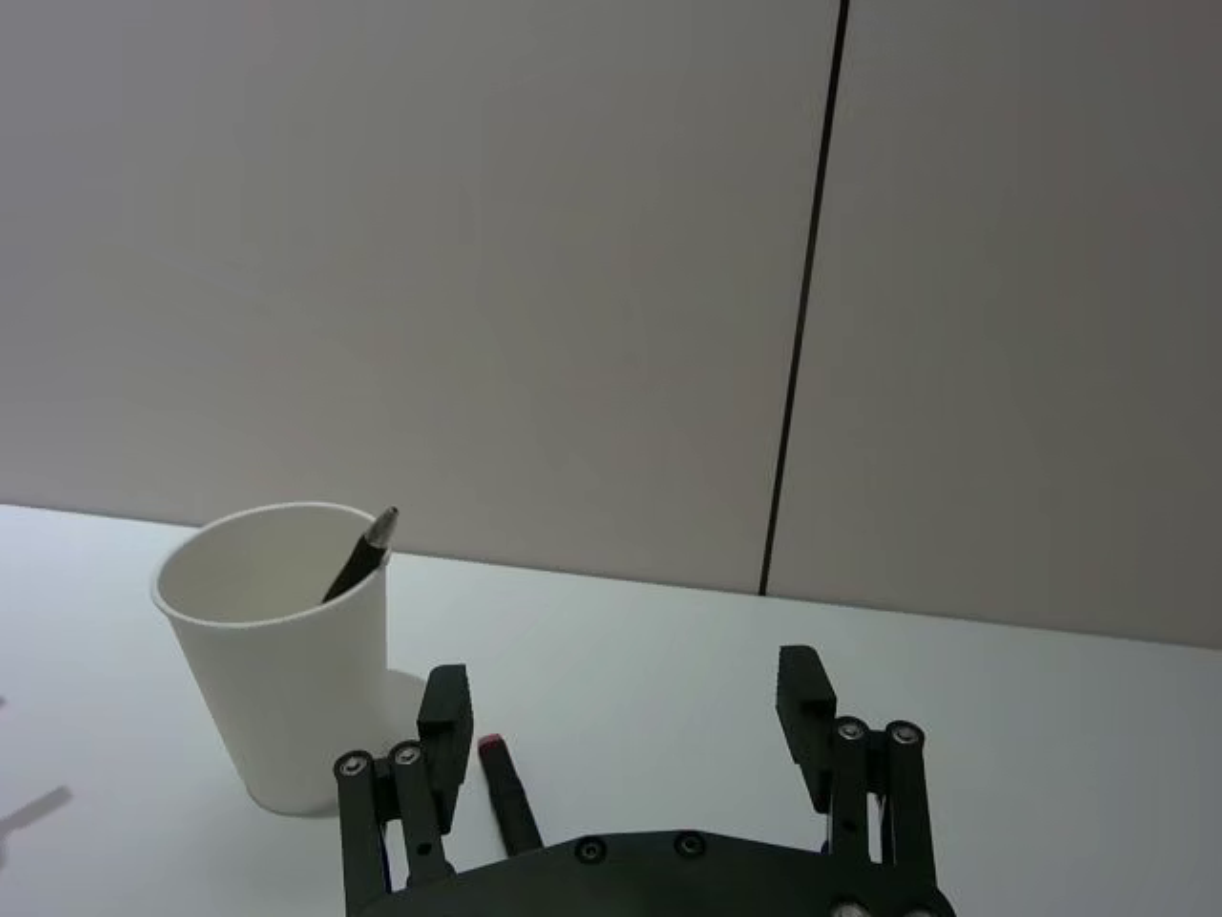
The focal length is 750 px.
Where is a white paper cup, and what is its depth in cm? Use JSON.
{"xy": [287, 667], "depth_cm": 27.5}
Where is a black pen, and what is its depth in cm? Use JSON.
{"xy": [371, 549], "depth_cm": 29.0}
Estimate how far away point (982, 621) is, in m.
0.456
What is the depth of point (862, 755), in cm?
14.4
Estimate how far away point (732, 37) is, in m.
0.333
